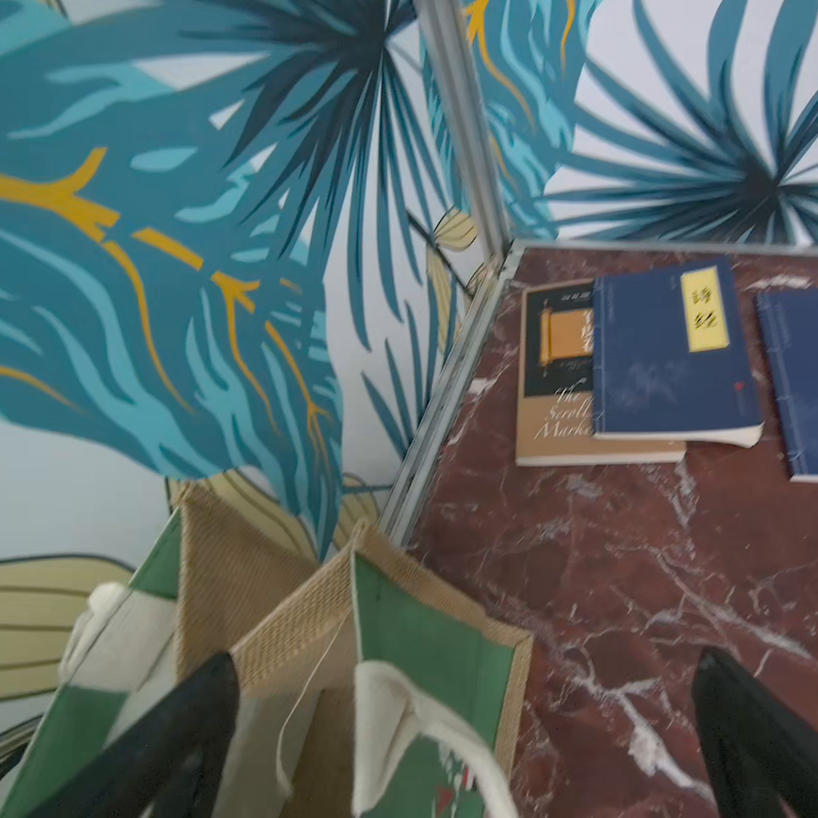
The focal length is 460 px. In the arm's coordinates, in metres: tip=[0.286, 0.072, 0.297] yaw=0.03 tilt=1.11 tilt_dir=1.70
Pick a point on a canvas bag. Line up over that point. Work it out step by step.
Canvas bag: pixel (322, 645)
Going straight down, the gripper lands at: (547, 735)
Offset right in the image ≈ -0.085 m
Offset up in the image ≈ 0.025 m
Image right, in the arm's axes = (cos(yaw), sin(yaw)) = (cos(0.03), sin(0.03)) = (1.000, 0.030)
Image up, in the arm's axes = (-sin(yaw), cos(yaw)) = (-0.030, 1.000)
Move = offset right × image right + offset up × image up = -0.085 × (1.000, 0.030) + 0.025 × (-0.030, 1.000) = (-0.086, 0.022) m
Target = tip + move = (0.286, 0.072) + (-0.086, 0.022) = (0.200, 0.094) m
Length of the move = √((-0.086)² + 0.022²) = 0.089 m
Lined up before the move (within 0.02 m)? 0.089 ≥ 0.02, so no
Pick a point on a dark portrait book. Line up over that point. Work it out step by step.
Dark portrait book: pixel (671, 367)
Going straight down, the gripper lands at: (547, 735)
Offset right in the image ≈ 0.144 m
Offset up in the image ≈ 0.257 m
Image right, in the arm's axes = (cos(yaw), sin(yaw)) = (cos(0.03), sin(0.03)) = (1.000, 0.030)
Image up, in the arm's axes = (-sin(yaw), cos(yaw)) = (-0.030, 1.000)
Move = offset right × image right + offset up × image up = 0.144 × (1.000, 0.030) + 0.257 × (-0.030, 1.000) = (0.136, 0.261) m
Target = tip + move = (0.286, 0.072) + (0.136, 0.261) = (0.422, 0.333) m
Length of the move = √(0.136² + 0.261²) = 0.294 m
Lined up before the move (within 0.02 m)? 0.294 ≥ 0.02, so no
